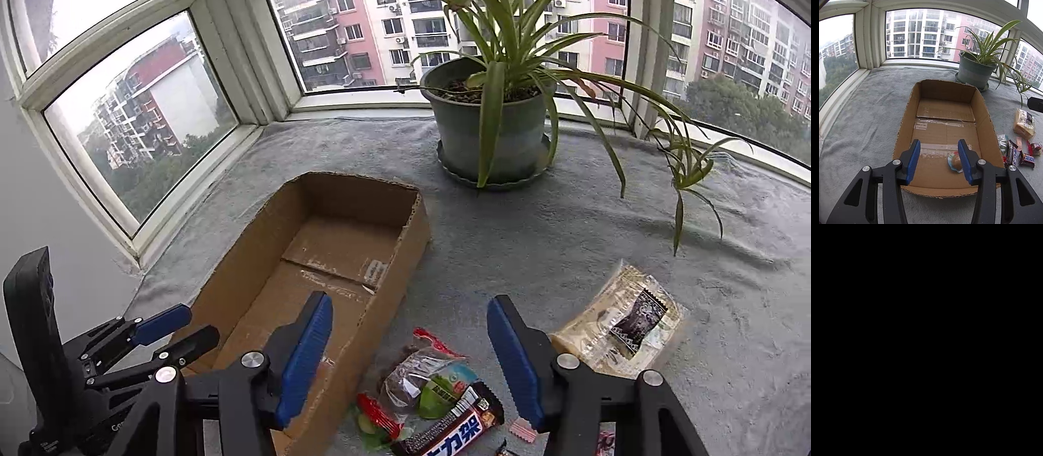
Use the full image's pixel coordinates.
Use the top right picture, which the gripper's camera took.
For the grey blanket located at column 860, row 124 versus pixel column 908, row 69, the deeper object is pixel column 908, row 69.
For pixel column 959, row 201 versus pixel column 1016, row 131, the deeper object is pixel column 1016, row 131.
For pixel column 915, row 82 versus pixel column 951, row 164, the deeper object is pixel column 915, row 82.
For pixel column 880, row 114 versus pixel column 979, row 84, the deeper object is pixel column 979, row 84.
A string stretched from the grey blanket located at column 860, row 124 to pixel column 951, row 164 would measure 0.24 meters.
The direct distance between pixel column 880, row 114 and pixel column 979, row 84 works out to 0.34 meters.
